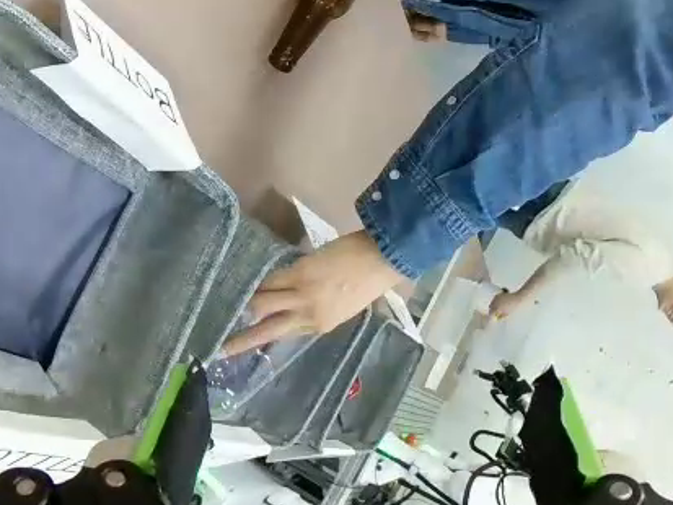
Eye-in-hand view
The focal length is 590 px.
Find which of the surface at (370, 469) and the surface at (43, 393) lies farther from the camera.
surface at (370, 469)
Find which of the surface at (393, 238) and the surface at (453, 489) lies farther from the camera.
surface at (453, 489)
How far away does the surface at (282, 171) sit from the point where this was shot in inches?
25.8
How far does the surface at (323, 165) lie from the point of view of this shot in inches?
28.5
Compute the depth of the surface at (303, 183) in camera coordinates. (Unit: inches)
27.6
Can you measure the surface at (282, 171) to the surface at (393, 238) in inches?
8.2
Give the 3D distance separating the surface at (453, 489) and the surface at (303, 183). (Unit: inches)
64.0
